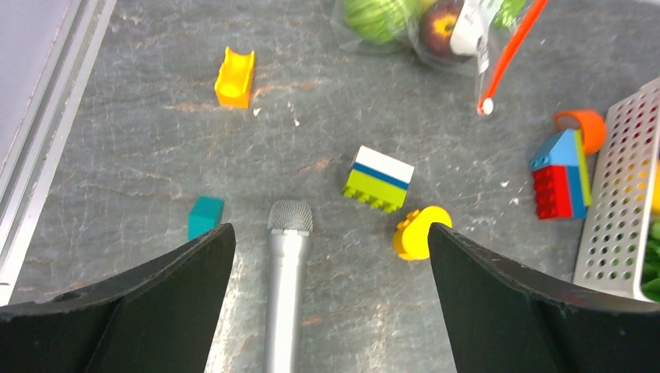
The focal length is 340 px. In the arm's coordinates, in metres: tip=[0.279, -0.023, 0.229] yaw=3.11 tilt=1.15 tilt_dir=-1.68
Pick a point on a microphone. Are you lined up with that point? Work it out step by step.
Microphone: pixel (284, 287)
Going straight down, the gripper lands at: (303, 254)
Offset right in the picture ≈ -0.017 m
Offset up in the picture ≈ -0.030 m
Picture right, in the arm's axes = (cos(yaw), sin(yaw)) = (cos(3.11), sin(3.11)) = (-1.000, 0.032)
Picture up, in the arm's axes = (-sin(yaw), cos(yaw)) = (-0.032, -1.000)
Move = offset right * picture right + offset up * picture up = -0.017 * (-1.000, 0.032) + (-0.030) * (-0.032, -1.000) = (0.018, 0.029) m
Goal = tip + move = (0.279, -0.023) + (0.018, 0.029) = (0.297, 0.006) m
Distance to move = sqrt(0.018^2 + 0.029^2) = 0.034 m
Lined up (within 0.02 m)? 0.034 >= 0.02, so no
